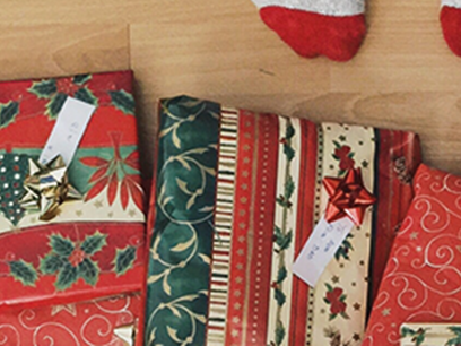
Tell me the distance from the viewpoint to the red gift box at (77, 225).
Roughly 100.7cm from the viewpoint.
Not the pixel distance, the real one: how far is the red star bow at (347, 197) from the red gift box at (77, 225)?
Around 25.1cm, point to point.
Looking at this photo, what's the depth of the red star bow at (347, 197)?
Approximately 99.7cm.
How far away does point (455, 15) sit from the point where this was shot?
Somewhere near 105.9cm.
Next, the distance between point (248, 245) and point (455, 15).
They're about 29.9cm apart.
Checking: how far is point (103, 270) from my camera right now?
99.6cm.
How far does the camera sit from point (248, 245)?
It's about 97.4cm away.
